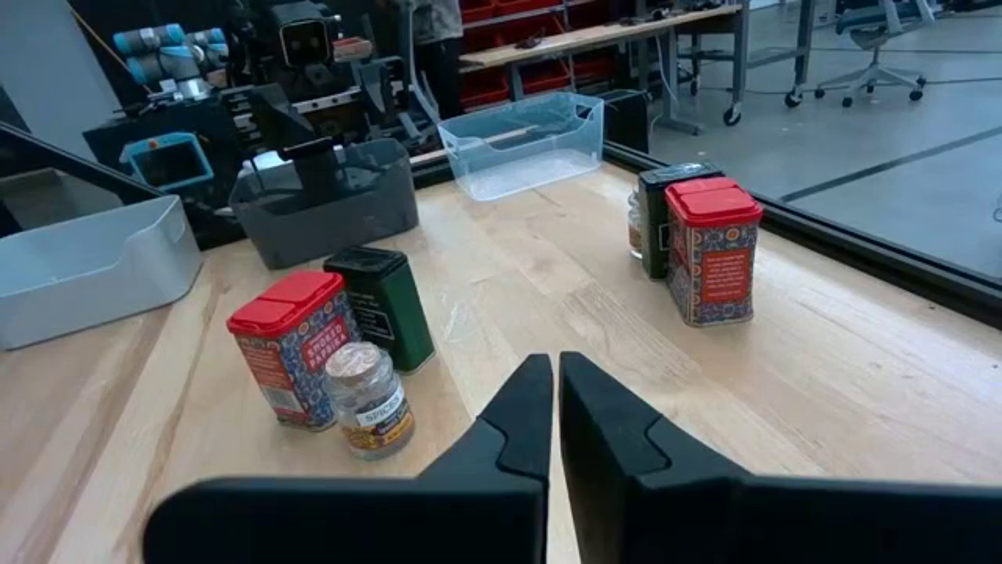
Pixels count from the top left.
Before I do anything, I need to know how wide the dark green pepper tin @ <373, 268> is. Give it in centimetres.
4.6
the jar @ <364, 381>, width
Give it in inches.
1.4
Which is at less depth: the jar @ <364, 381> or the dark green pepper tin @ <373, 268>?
jar
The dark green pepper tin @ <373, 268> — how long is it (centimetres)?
9.3
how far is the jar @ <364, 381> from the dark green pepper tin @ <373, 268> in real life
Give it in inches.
3.1
